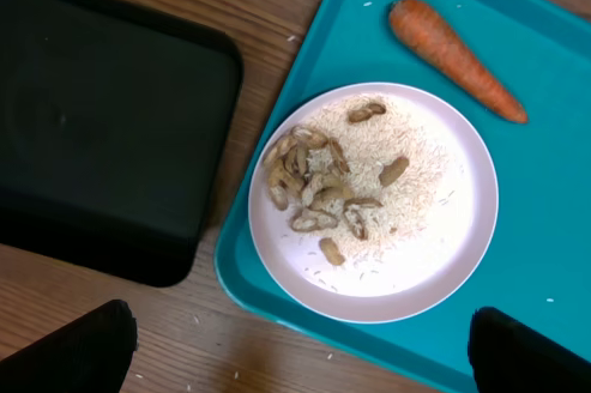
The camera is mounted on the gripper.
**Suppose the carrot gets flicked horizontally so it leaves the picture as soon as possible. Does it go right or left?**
Right.

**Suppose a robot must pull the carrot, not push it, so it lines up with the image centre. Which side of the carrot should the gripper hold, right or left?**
Left.

